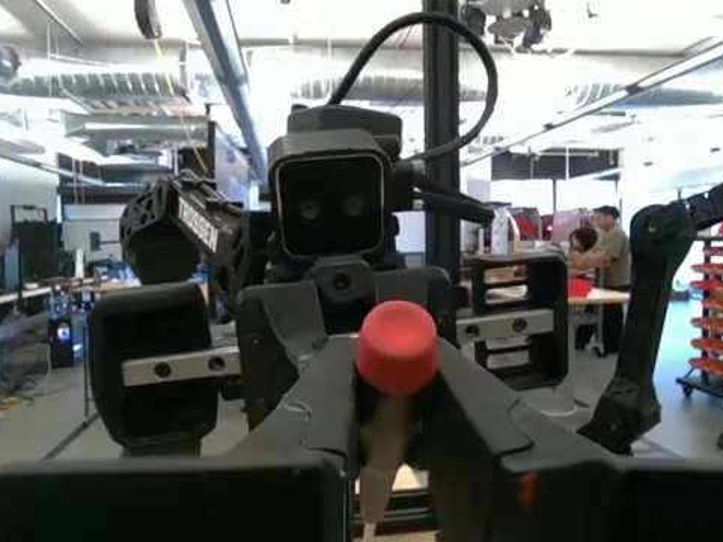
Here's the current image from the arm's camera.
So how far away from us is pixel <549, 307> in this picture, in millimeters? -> Approximately 205 mm.
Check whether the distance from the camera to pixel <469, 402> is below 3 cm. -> No.
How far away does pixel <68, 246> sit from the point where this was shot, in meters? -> Approximately 4.742 m.
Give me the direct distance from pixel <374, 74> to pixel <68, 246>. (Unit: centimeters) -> Approximately 338.1 cm.
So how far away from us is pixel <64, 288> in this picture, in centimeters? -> Approximately 455.7 cm.
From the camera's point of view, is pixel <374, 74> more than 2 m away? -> Yes.
